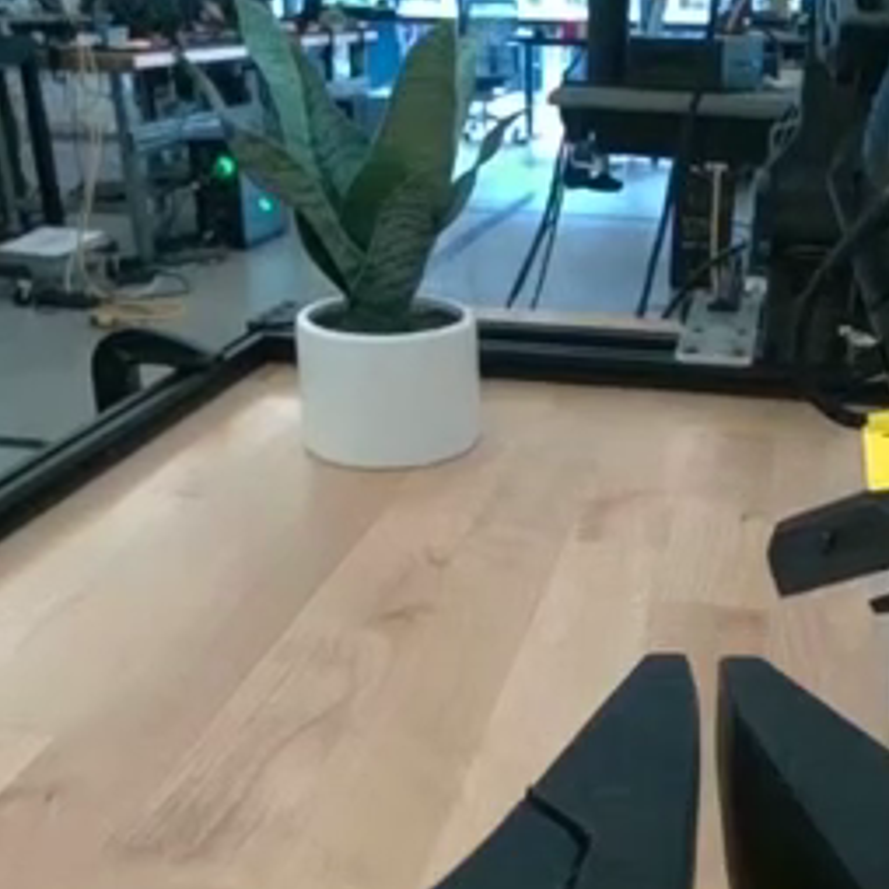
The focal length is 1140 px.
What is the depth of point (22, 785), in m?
0.354
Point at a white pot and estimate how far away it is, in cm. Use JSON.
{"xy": [386, 386], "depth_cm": 58.0}
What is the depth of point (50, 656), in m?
0.423
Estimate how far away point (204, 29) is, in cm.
402.1
